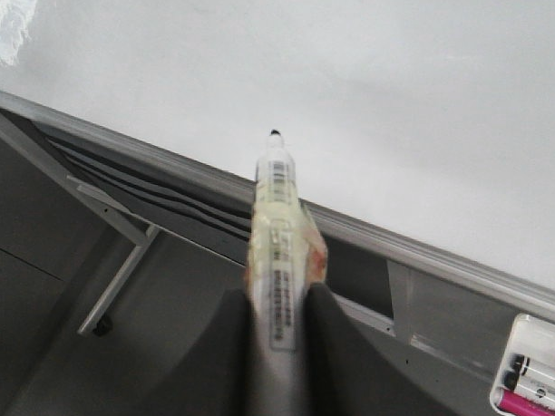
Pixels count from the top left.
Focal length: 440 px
Say the depth of the spot at x=63, y=319.
A) 127.6 cm
B) 262.3 cm
Answer: A
Of the marker at x=276, y=199 and the spot at x=84, y=228, which is a longer way from the camera?
A) the marker at x=276, y=199
B) the spot at x=84, y=228
Answer: B
how far between the spot at x=63, y=319 and the marker at x=276, y=199
A) 272.8 cm
B) 65.1 cm
C) 133.2 cm
D) 558.5 cm
Answer: C
The spot at x=77, y=333 — depth?
A) 269.0 cm
B) 61.8 cm
C) 129.0 cm
Answer: C
the depth at the spot at x=39, y=153?
A) 350.1 cm
B) 707.2 cm
C) 85.8 cm
D) 173.3 cm
Answer: C
Please tell me the depth of the spot at x=154, y=394 as seen from the camera.
A) 3.7 cm
B) 7.0 cm
Answer: B
Are the camera and the spot at x=523, y=331 separated by more than 80 cm?
A) Yes
B) No
Answer: B
Quick one: depth of the spot at x=399, y=9?
A) 6.5 cm
B) 14.9 cm
C) 9.9 cm
D) 22.5 cm
Answer: D
